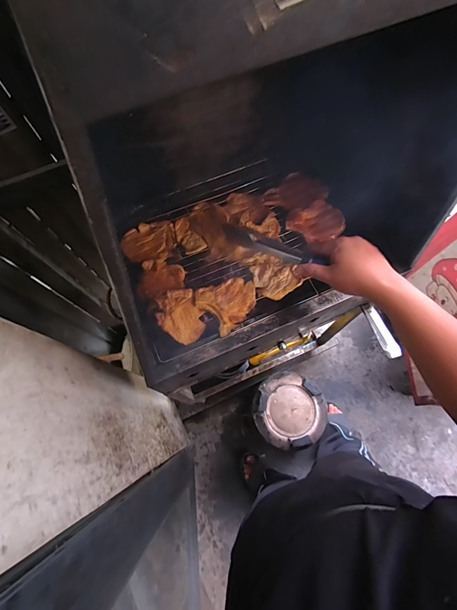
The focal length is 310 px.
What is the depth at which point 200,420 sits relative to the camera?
1395mm

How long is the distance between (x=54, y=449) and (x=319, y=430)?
1.01 meters

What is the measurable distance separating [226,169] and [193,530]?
1177mm

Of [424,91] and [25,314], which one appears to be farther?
[25,314]

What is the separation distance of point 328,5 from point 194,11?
78mm

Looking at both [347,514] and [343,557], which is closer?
[343,557]

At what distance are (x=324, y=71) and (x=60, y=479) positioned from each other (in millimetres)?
714

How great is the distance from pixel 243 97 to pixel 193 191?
0.816 feet

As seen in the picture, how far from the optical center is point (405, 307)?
411 mm

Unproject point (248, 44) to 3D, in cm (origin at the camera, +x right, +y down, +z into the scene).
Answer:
(1.1, -14.0, 16.9)

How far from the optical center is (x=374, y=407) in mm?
1488

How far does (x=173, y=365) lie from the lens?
61.3cm

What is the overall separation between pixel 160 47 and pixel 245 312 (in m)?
0.53

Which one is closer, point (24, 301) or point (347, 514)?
point (347, 514)

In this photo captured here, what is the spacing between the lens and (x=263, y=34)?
6.62 inches

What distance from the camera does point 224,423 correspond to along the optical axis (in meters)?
1.41

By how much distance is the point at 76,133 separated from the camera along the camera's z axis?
17.2 cm

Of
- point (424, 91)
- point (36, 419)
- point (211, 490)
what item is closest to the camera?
point (36, 419)

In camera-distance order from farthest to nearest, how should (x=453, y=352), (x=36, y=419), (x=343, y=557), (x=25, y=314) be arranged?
(x=25, y=314)
(x=453, y=352)
(x=36, y=419)
(x=343, y=557)

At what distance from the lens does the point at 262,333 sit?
0.64 m

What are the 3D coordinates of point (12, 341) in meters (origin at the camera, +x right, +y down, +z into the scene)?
(-0.246, 0.041, 0.357)

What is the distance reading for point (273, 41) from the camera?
0.17 m

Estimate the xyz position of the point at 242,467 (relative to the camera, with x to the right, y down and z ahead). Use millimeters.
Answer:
(58, 696, 1343)
